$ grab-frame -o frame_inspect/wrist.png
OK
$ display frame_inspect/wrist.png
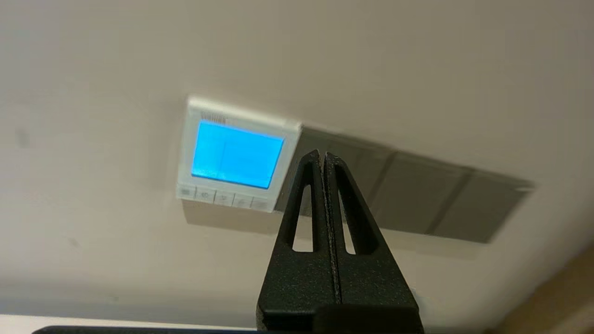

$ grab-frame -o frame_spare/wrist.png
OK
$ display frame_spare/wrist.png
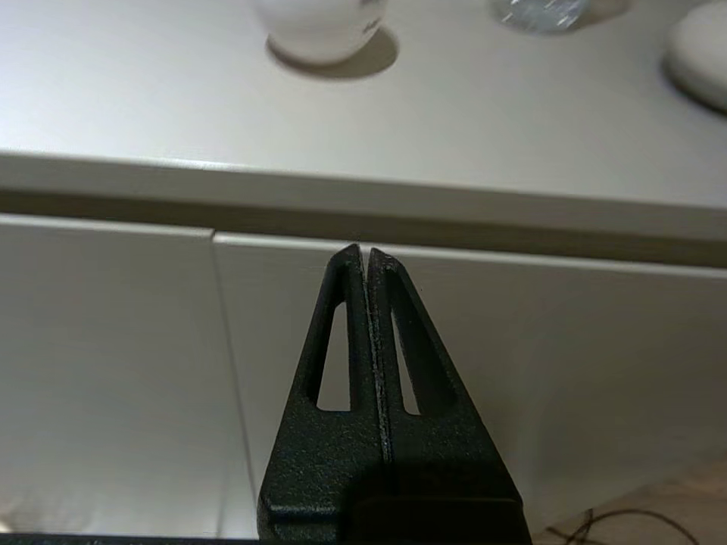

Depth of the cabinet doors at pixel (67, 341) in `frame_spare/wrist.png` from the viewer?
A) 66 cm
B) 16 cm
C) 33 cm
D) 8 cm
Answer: C) 33 cm
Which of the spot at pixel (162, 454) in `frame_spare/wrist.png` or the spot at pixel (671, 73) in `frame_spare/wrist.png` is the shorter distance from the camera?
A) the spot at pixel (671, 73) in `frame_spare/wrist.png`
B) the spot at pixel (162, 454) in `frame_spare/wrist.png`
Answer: A) the spot at pixel (671, 73) in `frame_spare/wrist.png`
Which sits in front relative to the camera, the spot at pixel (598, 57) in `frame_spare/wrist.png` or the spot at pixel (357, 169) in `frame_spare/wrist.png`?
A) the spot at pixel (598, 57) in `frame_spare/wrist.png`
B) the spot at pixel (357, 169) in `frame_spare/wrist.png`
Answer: B) the spot at pixel (357, 169) in `frame_spare/wrist.png`
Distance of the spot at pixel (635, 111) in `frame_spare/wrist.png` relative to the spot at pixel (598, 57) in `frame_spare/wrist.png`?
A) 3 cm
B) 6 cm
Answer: B) 6 cm
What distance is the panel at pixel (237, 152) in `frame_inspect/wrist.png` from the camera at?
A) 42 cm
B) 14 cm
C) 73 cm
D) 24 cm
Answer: D) 24 cm
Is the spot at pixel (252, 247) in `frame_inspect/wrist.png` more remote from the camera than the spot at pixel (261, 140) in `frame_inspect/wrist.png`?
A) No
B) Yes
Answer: B) Yes
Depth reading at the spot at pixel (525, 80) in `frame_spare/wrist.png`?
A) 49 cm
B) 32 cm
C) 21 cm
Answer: B) 32 cm
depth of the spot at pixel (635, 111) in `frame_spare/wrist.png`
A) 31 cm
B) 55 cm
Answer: A) 31 cm
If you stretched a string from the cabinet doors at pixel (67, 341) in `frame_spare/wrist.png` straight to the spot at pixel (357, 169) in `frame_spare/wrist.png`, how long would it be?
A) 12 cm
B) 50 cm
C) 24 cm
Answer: C) 24 cm
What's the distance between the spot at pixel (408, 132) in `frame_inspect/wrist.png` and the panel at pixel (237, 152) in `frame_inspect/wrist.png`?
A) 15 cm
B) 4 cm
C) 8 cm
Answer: A) 15 cm
